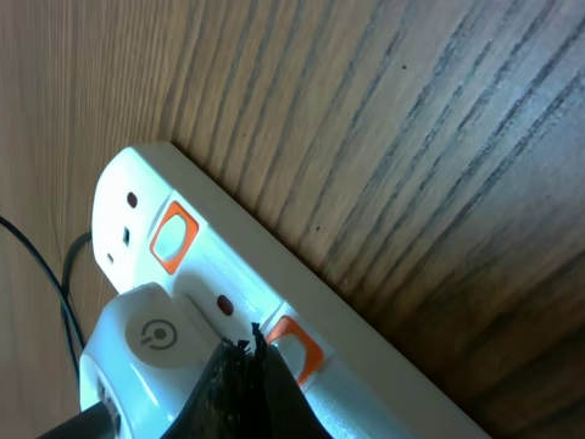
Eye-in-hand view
Query: So is the point at (363, 193) further from the camera than 1.6 inches, would you say?
Result: yes
Query: The point at (131, 359) is less than 5.5 inches from camera, true?
Result: yes
Query: Camera distance of the point at (399, 195) in inches?
Result: ~3.9 inches
Query: Tell me the distance between the point at (363, 193) and the point at (399, 195). (Unit: inches)
Result: ~0.4 inches
